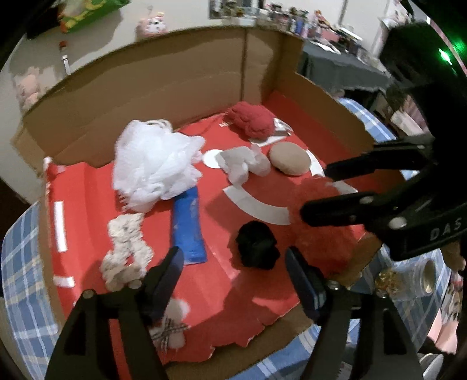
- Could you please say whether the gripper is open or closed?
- It looks open.
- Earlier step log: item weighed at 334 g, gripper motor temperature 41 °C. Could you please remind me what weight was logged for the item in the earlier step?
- The item's logged weight was 334 g.
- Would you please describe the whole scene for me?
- A container with a red interior and a brown rim holds an assortment of small items, including a crumpled white one, a blue one and a dark rounded one. Black gripper parts reach in from the right and bottom of the view. More assorted items lie outside the container in the blurry background.
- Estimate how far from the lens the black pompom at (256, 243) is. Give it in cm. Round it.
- roughly 14 cm
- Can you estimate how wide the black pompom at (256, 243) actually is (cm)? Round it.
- roughly 3 cm
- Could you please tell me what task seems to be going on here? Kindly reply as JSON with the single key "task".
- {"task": "picking up or sorting small items in a container"}
